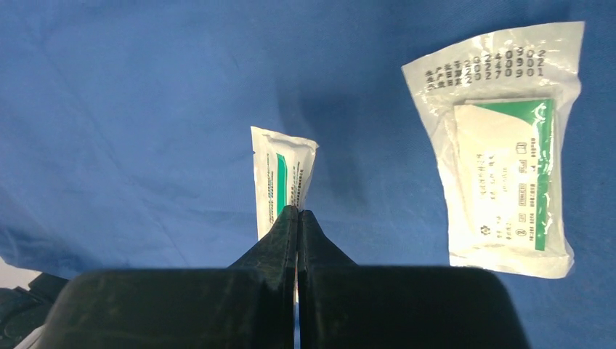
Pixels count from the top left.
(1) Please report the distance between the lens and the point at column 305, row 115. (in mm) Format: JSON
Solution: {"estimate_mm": 173}
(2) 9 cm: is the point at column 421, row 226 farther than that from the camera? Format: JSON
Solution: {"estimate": true}
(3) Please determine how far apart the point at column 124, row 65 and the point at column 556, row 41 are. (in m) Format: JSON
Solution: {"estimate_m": 0.231}
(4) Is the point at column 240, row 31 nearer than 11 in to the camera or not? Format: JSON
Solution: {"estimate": true}
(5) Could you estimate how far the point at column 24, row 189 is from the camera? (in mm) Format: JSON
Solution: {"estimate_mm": 425}
